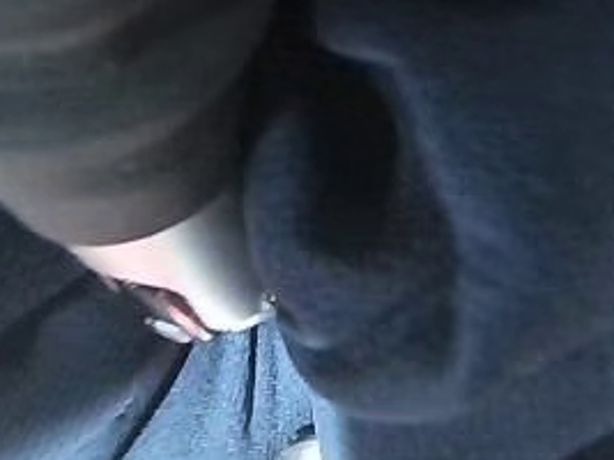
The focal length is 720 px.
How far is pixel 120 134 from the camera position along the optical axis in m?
0.075

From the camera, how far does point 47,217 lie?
0.081 metres

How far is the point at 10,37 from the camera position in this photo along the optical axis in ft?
0.203

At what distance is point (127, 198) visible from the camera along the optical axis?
8.0 cm

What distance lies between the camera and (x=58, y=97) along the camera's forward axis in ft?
0.232

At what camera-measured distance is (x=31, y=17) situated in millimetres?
59
